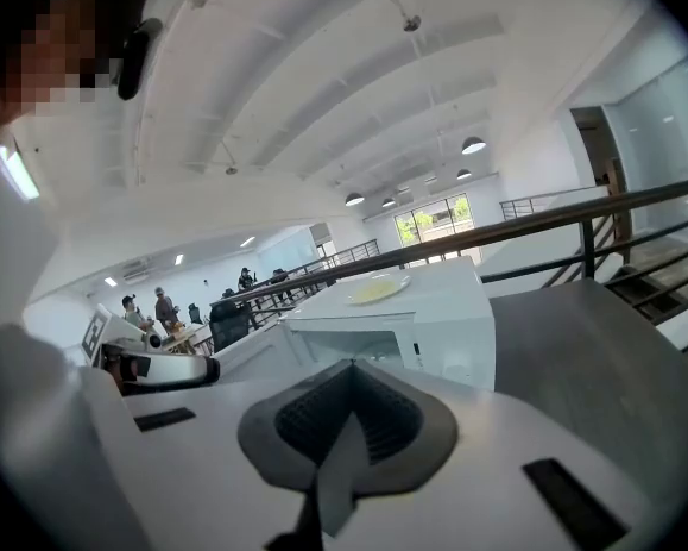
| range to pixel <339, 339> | 0.59 m |
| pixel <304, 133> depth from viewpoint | 3.23 m |
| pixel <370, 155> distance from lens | 4.55 m |
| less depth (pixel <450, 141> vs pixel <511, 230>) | Pixel <511, 230> |
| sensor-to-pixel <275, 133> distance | 2.94 m |
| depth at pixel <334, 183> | 5.80 m |
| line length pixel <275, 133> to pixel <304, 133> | 0.64 m |
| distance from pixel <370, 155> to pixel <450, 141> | 2.45 m |
